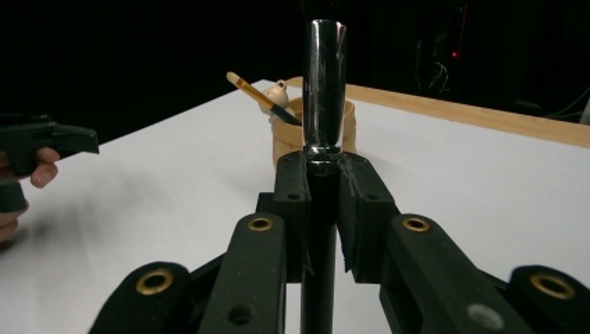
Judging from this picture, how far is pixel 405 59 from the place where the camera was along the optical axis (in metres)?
1.477

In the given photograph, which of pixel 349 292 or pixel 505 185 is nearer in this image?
pixel 349 292

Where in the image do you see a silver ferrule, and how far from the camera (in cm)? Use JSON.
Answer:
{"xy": [323, 89], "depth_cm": 8.1}

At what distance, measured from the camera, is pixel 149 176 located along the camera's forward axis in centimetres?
37.8

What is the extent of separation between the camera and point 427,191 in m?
0.273

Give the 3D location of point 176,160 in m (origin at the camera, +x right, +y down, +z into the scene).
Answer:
(-0.157, -0.008, 0.400)

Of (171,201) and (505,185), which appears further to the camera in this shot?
(171,201)

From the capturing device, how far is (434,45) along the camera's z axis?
172.7 cm

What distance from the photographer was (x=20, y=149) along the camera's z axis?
0.872 feet

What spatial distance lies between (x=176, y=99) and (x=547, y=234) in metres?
0.866

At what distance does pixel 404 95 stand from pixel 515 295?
503mm

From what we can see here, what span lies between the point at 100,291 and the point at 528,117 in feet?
1.668

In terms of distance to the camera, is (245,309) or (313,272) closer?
(245,309)

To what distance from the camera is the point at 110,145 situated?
475 millimetres

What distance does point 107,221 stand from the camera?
311 millimetres

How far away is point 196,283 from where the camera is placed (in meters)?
0.062

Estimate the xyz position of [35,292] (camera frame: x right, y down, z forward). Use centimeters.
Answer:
(-21.2, 10.3, 24.6)

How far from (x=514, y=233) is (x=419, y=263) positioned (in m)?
0.217

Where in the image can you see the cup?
[348, 121]
